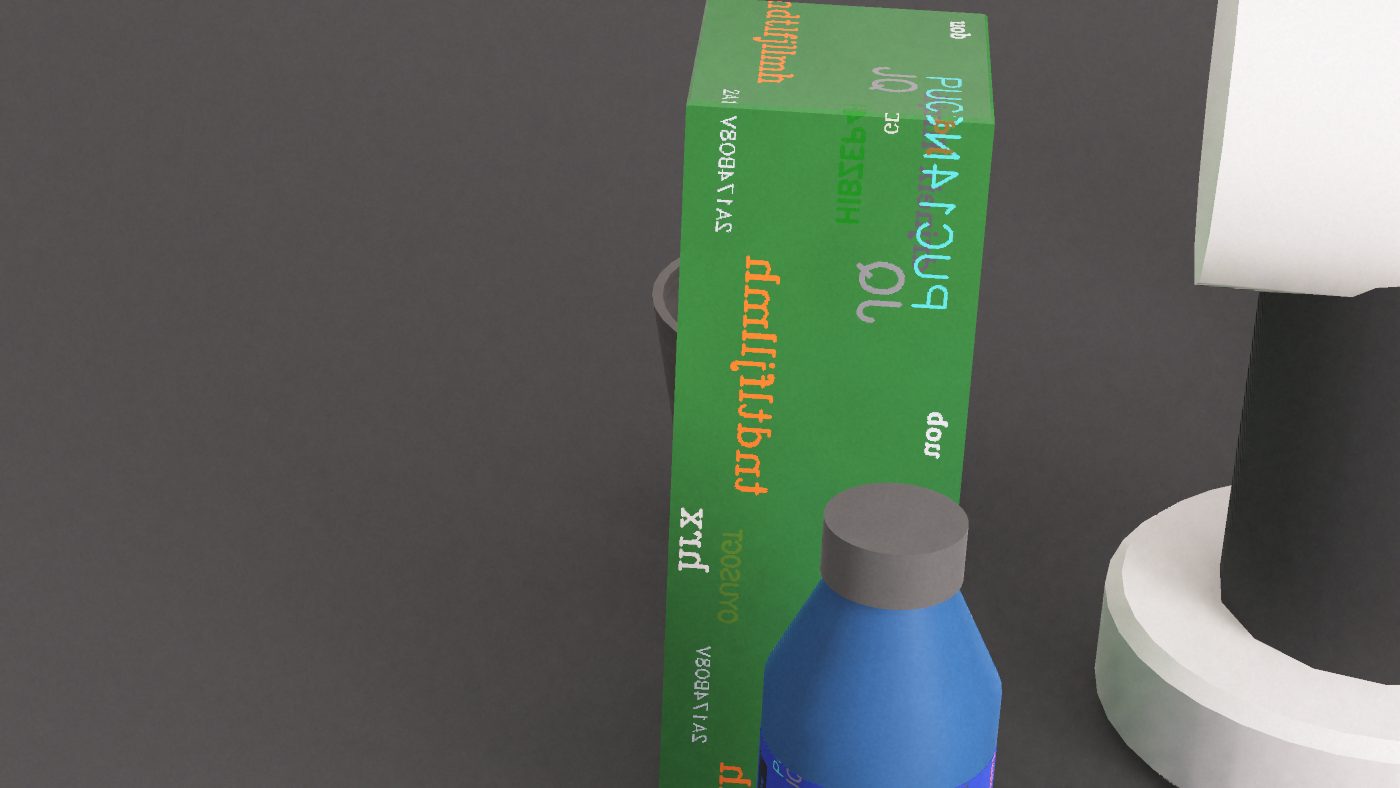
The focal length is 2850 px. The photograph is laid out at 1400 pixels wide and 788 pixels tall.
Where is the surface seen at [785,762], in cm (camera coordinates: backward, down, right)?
(-59.8, 7.7, 1.8)

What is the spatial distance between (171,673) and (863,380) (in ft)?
0.737

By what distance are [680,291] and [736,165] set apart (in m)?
0.033

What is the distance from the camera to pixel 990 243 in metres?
1.031

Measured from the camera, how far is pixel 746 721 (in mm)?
692

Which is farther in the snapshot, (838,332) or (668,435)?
(668,435)

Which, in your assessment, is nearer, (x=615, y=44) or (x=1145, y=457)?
(x=1145, y=457)

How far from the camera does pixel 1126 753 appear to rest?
74.4 centimetres

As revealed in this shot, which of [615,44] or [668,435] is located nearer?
[668,435]

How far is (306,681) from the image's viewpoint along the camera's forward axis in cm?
75.9

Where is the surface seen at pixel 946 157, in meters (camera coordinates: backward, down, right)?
(-0.621, -0.052, 0.054)

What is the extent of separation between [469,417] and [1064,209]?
0.277m

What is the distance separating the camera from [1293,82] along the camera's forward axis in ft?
2.094

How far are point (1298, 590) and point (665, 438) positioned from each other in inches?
9.42

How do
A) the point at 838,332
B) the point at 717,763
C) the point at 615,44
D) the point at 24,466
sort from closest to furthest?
the point at 838,332 < the point at 717,763 < the point at 24,466 < the point at 615,44

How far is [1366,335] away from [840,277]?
0.440 ft

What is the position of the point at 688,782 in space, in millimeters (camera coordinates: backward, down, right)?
(-701, 96, -3)

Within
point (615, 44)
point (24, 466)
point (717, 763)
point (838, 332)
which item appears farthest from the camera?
point (615, 44)

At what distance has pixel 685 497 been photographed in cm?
66.4

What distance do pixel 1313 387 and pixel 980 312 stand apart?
11.49 inches

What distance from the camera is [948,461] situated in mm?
655

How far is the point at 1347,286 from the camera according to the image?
67.2 centimetres

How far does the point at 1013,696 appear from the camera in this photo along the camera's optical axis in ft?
2.514
